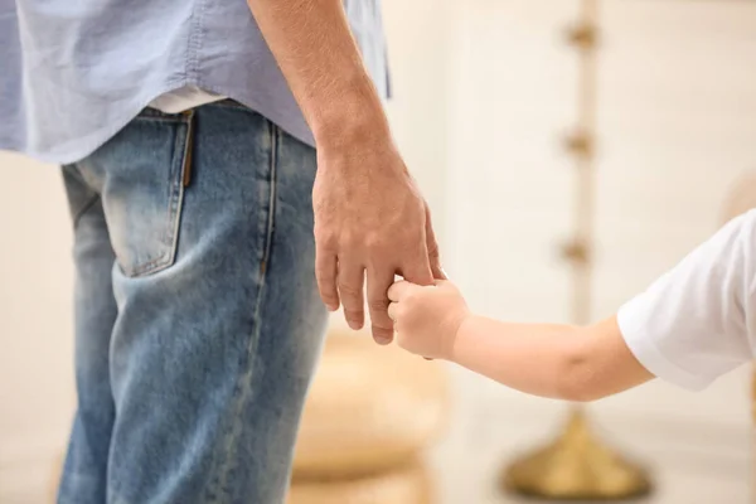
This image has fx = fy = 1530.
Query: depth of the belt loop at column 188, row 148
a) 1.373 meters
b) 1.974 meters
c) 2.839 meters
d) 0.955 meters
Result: a
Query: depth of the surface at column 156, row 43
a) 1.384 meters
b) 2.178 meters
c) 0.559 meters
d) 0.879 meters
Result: a
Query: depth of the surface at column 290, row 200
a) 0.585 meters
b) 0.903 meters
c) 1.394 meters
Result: c
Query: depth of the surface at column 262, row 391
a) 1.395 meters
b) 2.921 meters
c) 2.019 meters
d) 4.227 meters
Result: a
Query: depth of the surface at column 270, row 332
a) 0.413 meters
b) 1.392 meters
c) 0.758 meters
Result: b
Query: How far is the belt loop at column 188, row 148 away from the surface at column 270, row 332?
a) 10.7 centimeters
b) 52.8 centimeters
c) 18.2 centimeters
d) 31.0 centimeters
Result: c
